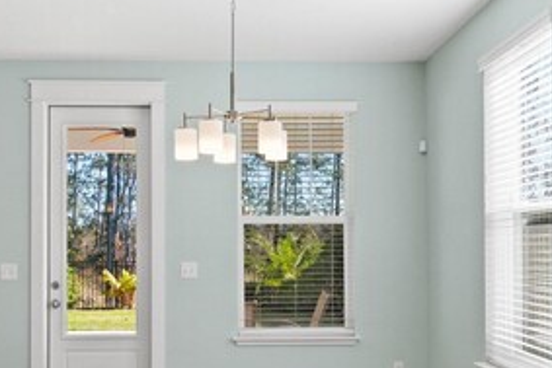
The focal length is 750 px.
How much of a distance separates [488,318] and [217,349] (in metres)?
2.00

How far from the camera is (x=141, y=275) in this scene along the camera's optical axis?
5408 millimetres

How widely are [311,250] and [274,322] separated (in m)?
0.60

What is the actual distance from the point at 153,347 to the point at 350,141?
82.5 inches

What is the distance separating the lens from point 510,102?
4053 mm

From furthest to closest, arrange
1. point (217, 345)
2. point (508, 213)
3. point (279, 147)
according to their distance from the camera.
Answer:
point (217, 345) → point (508, 213) → point (279, 147)

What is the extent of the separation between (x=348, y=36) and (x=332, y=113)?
791 millimetres

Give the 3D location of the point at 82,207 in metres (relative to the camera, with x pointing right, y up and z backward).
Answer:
(-1.43, -0.18, -5.46)

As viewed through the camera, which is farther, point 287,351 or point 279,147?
point 287,351

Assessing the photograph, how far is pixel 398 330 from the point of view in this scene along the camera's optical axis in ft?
17.9

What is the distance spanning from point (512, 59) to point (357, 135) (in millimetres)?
1729

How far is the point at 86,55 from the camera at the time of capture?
534 centimetres

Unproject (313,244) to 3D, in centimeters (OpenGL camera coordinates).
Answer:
(27, -46, -555)

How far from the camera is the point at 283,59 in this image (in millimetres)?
5518

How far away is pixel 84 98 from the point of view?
5.44m

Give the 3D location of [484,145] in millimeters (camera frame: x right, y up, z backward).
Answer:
(1204, 220, -4373)

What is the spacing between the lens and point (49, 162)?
5.44m

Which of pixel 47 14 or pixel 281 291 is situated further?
pixel 281 291

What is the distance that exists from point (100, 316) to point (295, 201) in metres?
1.67

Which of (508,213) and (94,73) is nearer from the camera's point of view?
(508,213)

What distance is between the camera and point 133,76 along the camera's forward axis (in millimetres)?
5499

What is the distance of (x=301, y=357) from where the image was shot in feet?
17.7

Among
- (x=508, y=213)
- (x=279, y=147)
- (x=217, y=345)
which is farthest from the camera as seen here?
(x=217, y=345)
